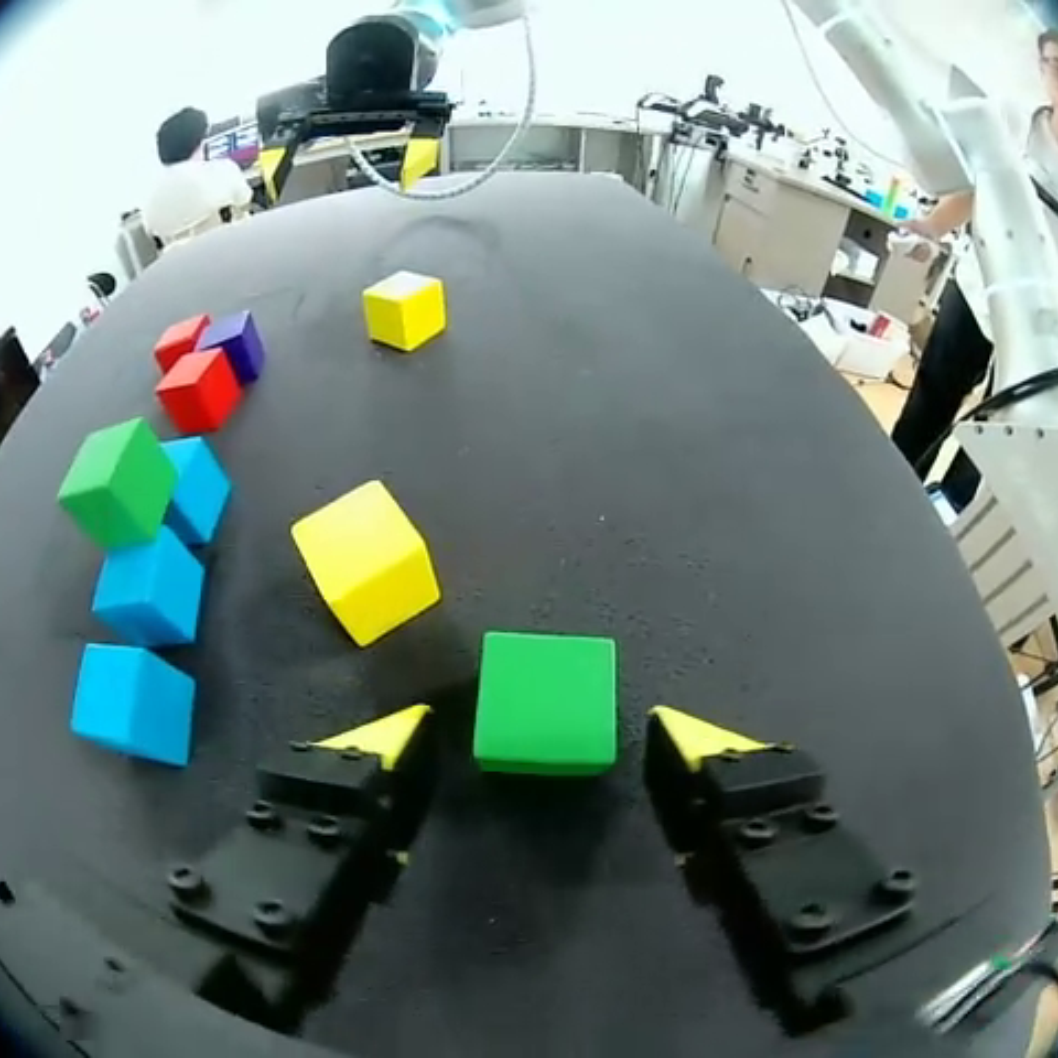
Turn the image a quarter turn counterclockwise. Which of the green cube at (545, 721) or the yellow cube at (364, 552) would then be further right? -> The green cube.
If you subtract the horizontal image position of the blue cube at (153, 583) from that of the green cube at (545, 721), measured from the left edge, is the result positive? -> Yes.
If a robot correctly reported which side of the yellow cube at (364, 552) the blue cube at (153, 583) is on, what did it report, right or left? -> Left.
Sweeping the green cube at (545, 721) closer to the yellow cube at (364, 552): fingers go on which side of the green cube at (545, 721), left or right, in the camera view? -> Right.
After rotating the image 180 degrees, would the yellow cube at (364, 552) be shown lower than the green cube at (545, 721)? -> Yes.
